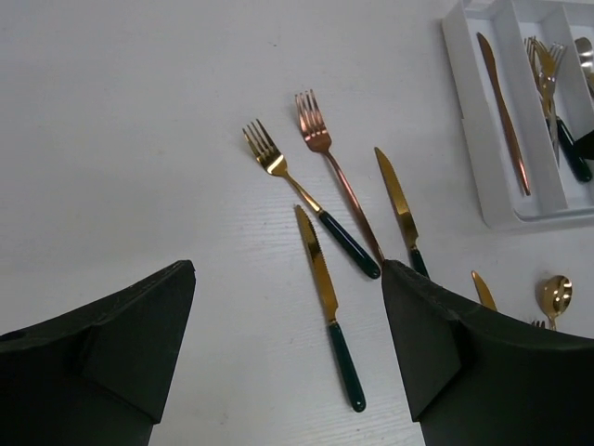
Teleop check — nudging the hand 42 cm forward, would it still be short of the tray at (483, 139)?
No.
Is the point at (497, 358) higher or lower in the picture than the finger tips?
Lower.
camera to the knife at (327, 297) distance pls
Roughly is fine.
34 cm.
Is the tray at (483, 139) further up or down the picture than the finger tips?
Up.
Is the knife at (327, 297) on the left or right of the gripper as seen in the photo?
Right.
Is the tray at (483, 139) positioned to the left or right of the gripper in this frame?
Right.
